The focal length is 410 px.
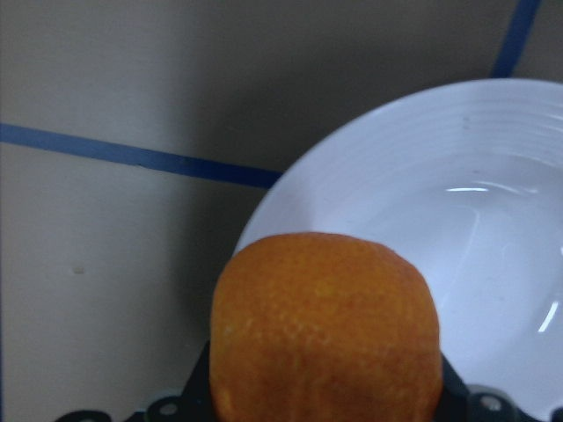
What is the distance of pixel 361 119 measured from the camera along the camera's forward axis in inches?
6.71

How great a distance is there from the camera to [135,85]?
0.201m

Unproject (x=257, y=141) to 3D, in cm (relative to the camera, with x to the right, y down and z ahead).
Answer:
(-1.6, -3.5, 20.9)

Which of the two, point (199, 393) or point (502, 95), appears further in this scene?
point (502, 95)

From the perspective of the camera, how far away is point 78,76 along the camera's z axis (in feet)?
0.657

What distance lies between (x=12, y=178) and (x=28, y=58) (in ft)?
0.211

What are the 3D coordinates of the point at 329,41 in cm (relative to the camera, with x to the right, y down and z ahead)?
(1.9, -7.8, 19.0)

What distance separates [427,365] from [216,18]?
6.55 inches

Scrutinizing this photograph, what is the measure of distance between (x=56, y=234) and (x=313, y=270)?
170 millimetres

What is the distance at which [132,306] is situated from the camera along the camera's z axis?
0.806 feet

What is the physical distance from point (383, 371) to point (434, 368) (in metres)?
0.019

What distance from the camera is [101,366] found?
263 millimetres

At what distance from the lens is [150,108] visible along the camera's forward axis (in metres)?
0.205

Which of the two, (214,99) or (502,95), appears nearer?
(502,95)

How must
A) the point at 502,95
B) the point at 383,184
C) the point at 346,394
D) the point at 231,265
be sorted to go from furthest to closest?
the point at 383,184
the point at 502,95
the point at 231,265
the point at 346,394

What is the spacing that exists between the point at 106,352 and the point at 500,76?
27.1cm

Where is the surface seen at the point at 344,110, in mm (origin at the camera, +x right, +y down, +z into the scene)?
(27, -49, 201)

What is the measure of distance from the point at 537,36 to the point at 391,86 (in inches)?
2.62

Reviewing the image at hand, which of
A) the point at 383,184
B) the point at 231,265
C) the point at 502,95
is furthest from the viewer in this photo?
the point at 383,184

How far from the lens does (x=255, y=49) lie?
192mm

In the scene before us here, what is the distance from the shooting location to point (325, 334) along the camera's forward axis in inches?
4.64

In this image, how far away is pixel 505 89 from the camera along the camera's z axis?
0.550 feet

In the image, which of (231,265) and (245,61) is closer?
(231,265)
